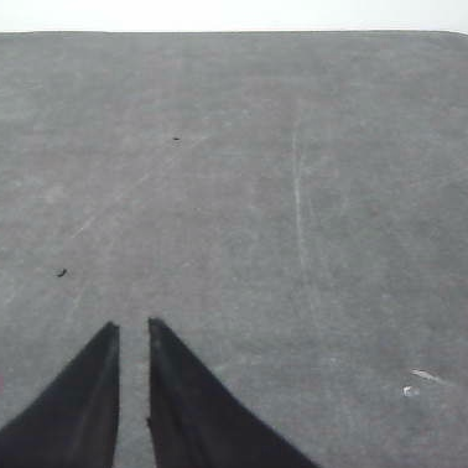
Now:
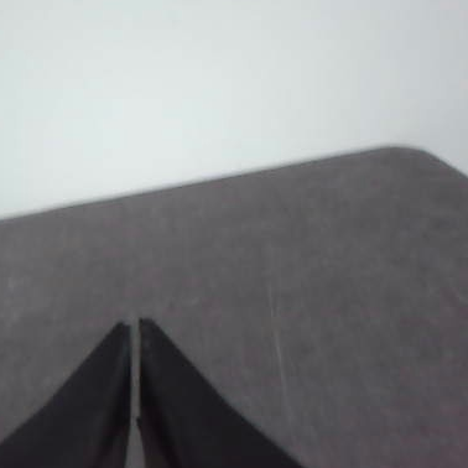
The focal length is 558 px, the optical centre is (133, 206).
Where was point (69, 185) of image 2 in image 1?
[77, 6]
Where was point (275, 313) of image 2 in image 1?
[298, 160]
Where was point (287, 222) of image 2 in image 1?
[323, 81]
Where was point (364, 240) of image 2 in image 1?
[412, 109]
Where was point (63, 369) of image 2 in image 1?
[38, 176]
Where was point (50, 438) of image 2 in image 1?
on the gripper
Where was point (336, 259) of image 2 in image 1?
[377, 121]
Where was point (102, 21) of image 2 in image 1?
out of view
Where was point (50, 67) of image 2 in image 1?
out of view
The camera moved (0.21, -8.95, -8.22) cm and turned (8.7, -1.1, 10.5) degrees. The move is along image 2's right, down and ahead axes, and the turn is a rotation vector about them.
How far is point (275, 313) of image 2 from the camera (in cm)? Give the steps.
In image 1: (298, 160)
Lens distortion: small
With the camera's turn undone = (298, 160) rotated by (-8.7, 1.1, -10.5) degrees = (305, 214)
Disparity in y = 214 - 313 = -99 px
Pixels from centre = 214 - 206 = 8 px
Depth = (focal length * move down - pixels from centre * move ahead) / disparity = (558 * (-8.95) - 8 * (-8.22)) / (-99) = (-4994.1 - (-65.76)) / (-99) = -4928.34 / (-99) = 49.8 cm
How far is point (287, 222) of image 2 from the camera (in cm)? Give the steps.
In image 1: (323, 81)
Lens distortion: small
With the camera's turn undone = (323, 81) rotated by (-8.7, 1.1, -10.5) degrees = (312, 134)
Disparity in y = 134 - 222 = -88 px
Pixels from centre = 134 - 206 = -72 px
Depth = (focal length * move down - pixels from centre * move ahead) / disparity = (558 * (-8.95) - (-72) * (-8.22)) / (-88) = (-4994.1 - 591.84) / (-88) = -5585.94 / (-88) = 63.5 cm
